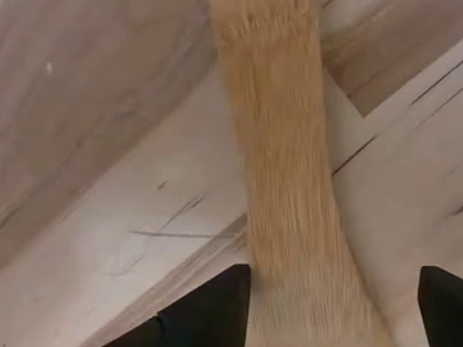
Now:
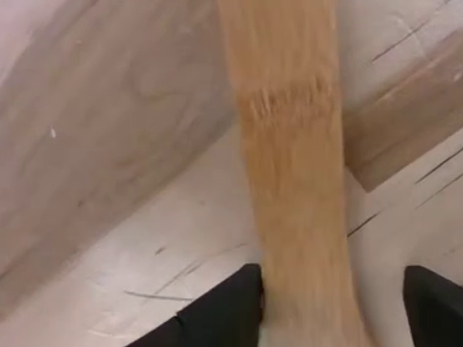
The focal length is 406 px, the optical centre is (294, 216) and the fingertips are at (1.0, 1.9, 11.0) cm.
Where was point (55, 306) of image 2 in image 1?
[60, 250]
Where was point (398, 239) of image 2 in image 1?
[394, 164]
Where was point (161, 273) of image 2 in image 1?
[164, 210]
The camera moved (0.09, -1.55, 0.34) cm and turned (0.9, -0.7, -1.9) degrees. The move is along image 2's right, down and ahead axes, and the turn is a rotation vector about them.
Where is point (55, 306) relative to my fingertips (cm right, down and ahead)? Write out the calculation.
Same point in image 1: (60, 250)
Lens distortion: small
Corrected for the turn = (60, 250) rotated by (-0.9, 0.7, 1.9) degrees = (65, 249)
Parallax in y = 249 - 306 = -57 px
Pixels from centre = 249 - 216 = 33 px
Depth = (focal length * move down - pixels from centre * move ahead) / parallax = (406 * (-1.55) - 33 * 0.34) / (-57) = (-629.3 - 11.22) / (-57) = -640.52 / (-57) = 11.2 cm
Right of the camera = (x - centre x) * depth / focal length = (55 - 294) * 11.2 / 406 = -6.6 cm
Down from the camera = (y - centre y) * depth / focal length = (306 - 216) * 11.2 / 406 = 2.5 cm
Offset = (right, down, depth) - fingertips = (-6.6, 2.5, 11.2) - (1.0, 1.9, 11.0) = (-7.6, 0.6, 0.2) cm
Between the fingers? no
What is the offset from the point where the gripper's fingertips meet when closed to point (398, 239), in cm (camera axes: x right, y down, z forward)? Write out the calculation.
Same point in image 1: (394, 164)
Lens distortion: small
Corrected for the turn = (394, 164) rotated by (-0.9, 0.7, 1.9) degrees = (401, 174)
Parallax in y = 174 - 239 = -65 px
Pixels from centre = 174 - 216 = -42 px
Depth = (focal length * move down - pixels from centre * move ahead) / parallax = (406 * (-1.55) - (-42) * 0.34) / (-65) = (-629.3 - (-14.28)) / (-65) = -615.02 / (-65) = 9.5 cm
Right of the camera = (x - centre x) * depth / focal length = (398 - 294) * 9.5 / 406 = 2.4 cm
Down from the camera = (y - centre y) * depth / focal length = (239 - 216) * 9.5 / 406 = 0.5 cm
Offset = (right, down, depth) - fingertips = (2.4, 0.5, 9.5) - (1.0, 1.9, 11.0) = (1.4, -1.4, -1.5) cm
Between the fingers? no
